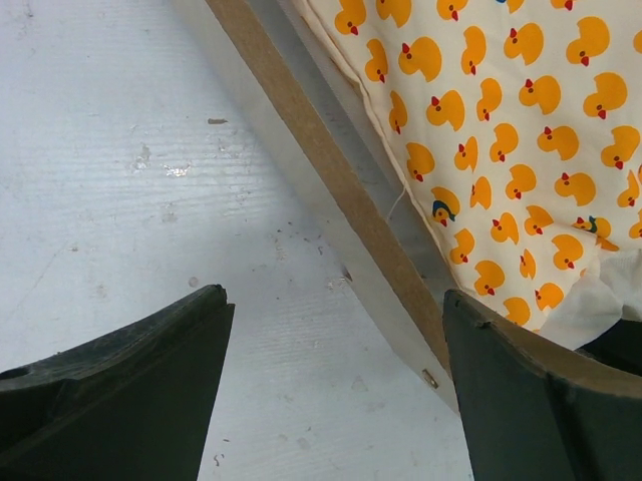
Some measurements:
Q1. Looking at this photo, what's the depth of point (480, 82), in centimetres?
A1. It's 16.9 cm away.

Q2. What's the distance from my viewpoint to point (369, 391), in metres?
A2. It's roughly 0.327 m from the lens.

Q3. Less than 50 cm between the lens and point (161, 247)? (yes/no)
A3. yes

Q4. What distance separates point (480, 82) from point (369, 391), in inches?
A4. Best guess: 9.4 in.

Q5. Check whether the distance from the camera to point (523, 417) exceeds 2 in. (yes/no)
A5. yes

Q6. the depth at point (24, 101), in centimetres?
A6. It's roughly 27.9 cm from the lens.

